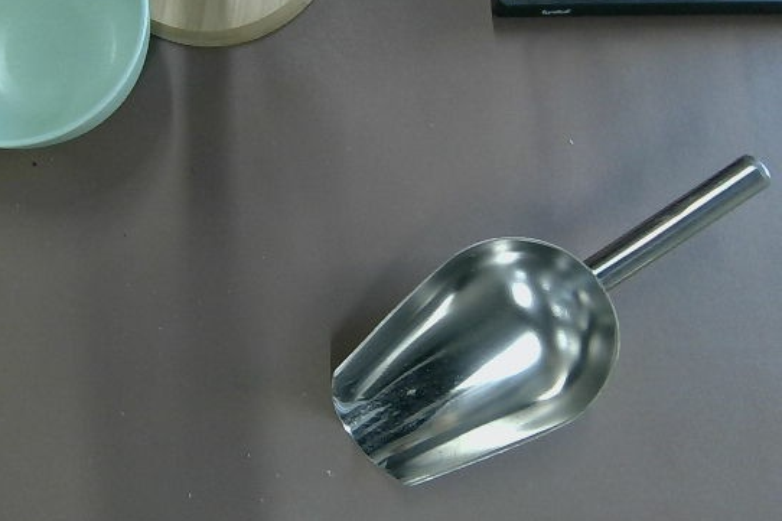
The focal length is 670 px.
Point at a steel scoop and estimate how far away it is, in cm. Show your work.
Location: (498, 351)
Opposite edges: (529, 239), (597, 393)
Apparent span = sqrt((597 - 529)^2 + (393 - 239)^2) = 168 px
Physical span: about 8.1 cm
Depth = focal length * physical span / apparent span = 670 * 8.1 / 168 = 32.3 cm
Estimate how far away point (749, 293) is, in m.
0.36
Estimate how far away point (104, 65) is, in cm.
36.7
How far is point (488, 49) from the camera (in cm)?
37.8
